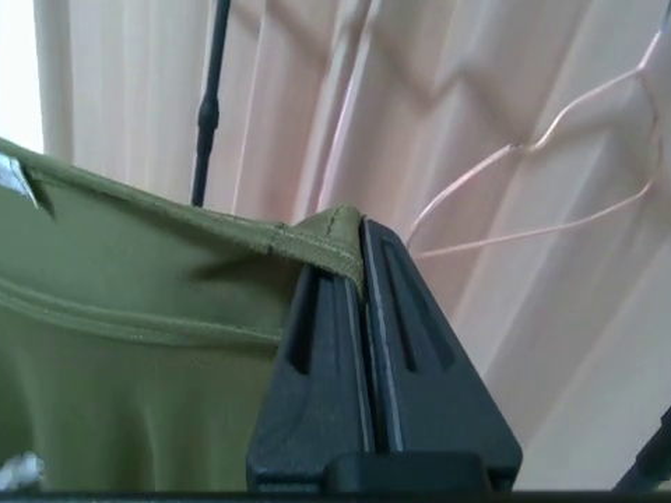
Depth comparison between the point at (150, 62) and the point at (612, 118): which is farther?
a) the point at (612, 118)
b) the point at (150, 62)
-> b)
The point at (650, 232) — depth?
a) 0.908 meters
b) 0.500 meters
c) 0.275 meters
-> b)
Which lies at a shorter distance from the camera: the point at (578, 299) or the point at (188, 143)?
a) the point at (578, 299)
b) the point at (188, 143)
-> a)
